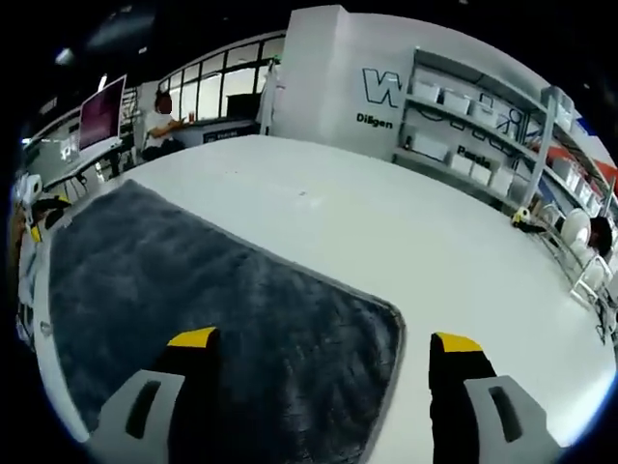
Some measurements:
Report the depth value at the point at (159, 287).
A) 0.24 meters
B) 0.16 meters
B)

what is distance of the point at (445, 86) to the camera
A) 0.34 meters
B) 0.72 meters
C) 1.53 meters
C)

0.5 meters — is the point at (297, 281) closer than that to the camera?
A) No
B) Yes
B)

